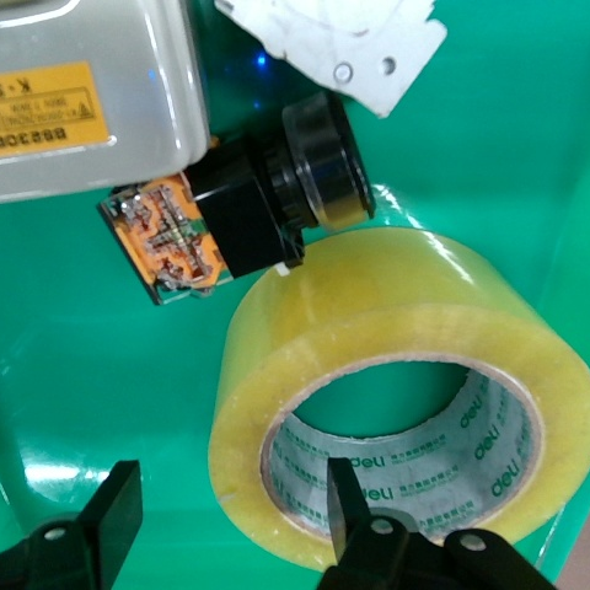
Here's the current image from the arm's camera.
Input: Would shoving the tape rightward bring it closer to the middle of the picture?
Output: no
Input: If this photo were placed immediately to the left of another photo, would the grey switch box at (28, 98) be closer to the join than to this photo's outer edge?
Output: no
